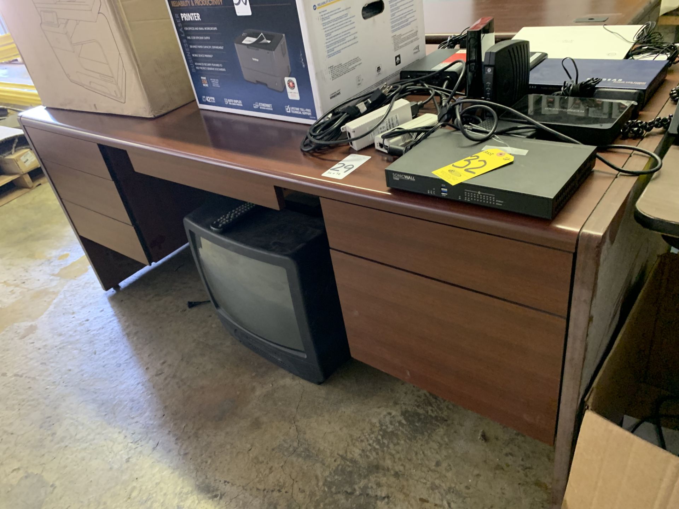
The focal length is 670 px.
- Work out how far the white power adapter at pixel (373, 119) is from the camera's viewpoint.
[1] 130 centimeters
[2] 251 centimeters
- 1
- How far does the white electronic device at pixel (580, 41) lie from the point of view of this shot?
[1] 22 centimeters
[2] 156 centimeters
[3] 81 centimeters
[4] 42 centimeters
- 2
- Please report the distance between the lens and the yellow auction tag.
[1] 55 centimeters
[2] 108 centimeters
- 2
